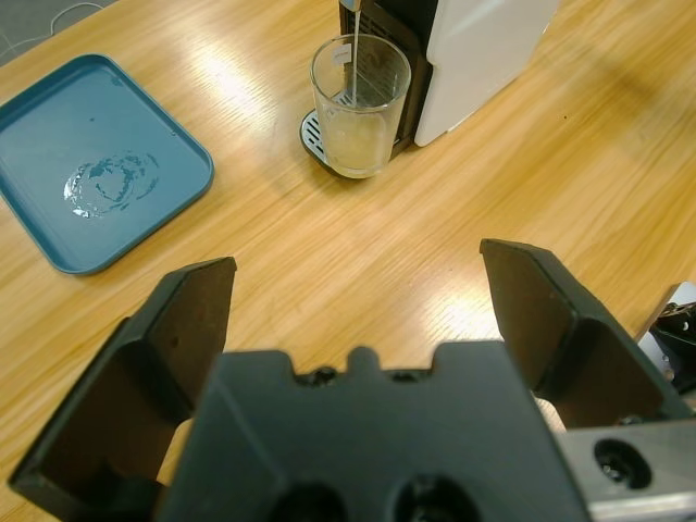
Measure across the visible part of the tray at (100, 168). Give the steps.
Physical size ≈ 17.2 cm
Edges: (16, 215), (159, 106)
Size in the image = √((159 − 16)² + (215 − 106)²) = 180 px
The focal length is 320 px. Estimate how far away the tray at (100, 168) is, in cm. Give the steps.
Distance from the camera = focal length × physical size ÷ size in the image = 320 × 17.2 ÷ 180 = 30.6 cm
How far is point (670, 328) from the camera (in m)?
0.275
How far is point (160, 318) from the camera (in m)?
0.077
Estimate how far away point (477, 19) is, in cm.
22.7
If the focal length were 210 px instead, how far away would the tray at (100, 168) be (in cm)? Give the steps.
Distance from the camera = focal length × physical size ÷ size in the image = 210 × 17.2 ÷ 180 = 20.1 cm
